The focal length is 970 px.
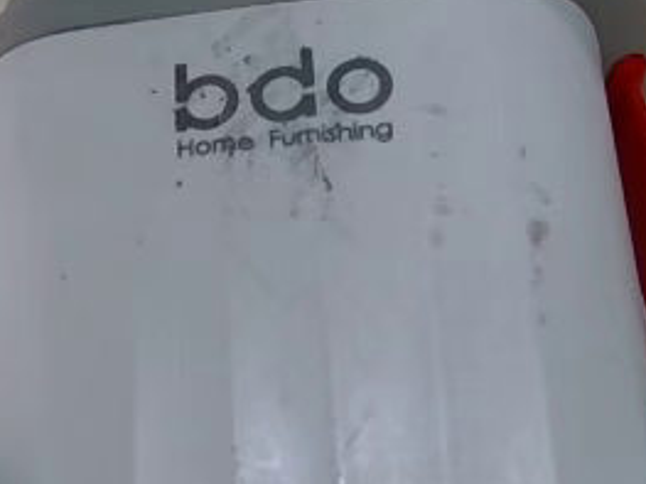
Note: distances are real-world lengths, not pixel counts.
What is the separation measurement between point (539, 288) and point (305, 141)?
0.075 feet

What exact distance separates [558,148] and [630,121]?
0.022 meters

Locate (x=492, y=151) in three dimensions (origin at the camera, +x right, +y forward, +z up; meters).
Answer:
(0.014, 0.084, 0.007)

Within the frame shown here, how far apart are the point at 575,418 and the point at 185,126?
0.041m

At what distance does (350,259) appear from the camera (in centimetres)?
7.9

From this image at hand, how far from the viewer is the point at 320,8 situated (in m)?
0.090

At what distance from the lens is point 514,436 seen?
7.3 centimetres

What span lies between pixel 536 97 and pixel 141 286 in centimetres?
3.7

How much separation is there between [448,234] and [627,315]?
16 millimetres

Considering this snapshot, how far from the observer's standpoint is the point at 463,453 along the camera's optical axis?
0.072 metres

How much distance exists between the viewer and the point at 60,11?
9.5 cm

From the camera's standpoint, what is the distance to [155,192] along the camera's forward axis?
0.083m

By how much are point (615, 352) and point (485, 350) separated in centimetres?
1.1

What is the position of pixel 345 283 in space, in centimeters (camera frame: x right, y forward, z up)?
(0.2, 7.9, -0.3)

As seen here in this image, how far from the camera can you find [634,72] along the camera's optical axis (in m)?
0.106

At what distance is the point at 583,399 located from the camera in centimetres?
7.5

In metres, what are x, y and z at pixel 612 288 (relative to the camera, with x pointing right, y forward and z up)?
(0.024, 0.082, -0.004)

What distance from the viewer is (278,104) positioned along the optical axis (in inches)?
3.38
